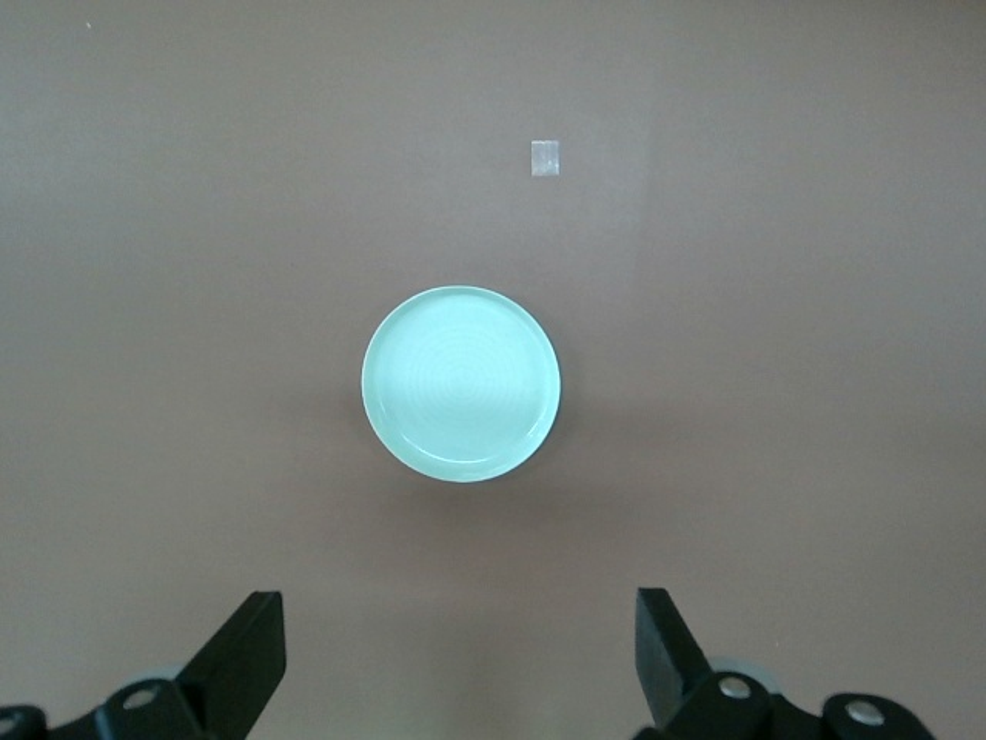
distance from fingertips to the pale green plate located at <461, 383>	0.407 m
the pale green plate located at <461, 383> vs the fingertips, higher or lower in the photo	higher
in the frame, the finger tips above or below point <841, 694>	above
